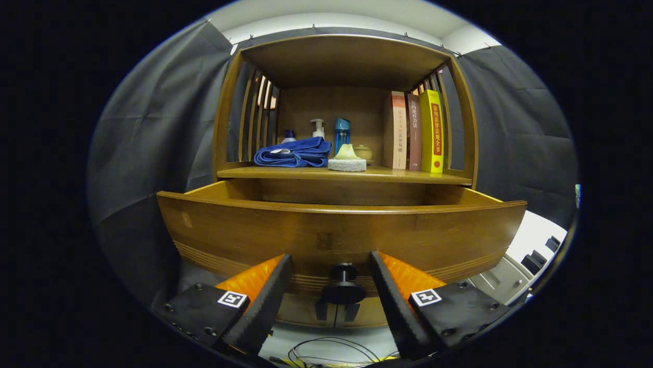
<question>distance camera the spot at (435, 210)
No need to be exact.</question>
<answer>Roughly 14 cm.</answer>
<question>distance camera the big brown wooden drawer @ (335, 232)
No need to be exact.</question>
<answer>Roughly 14 cm.</answer>
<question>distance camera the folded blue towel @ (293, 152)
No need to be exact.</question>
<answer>Roughly 38 cm.</answer>
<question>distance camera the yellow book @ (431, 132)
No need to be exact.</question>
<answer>Roughly 37 cm.</answer>
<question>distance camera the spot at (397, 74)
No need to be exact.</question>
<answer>Roughly 43 cm.</answer>
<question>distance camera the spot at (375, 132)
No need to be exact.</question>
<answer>Roughly 61 cm.</answer>
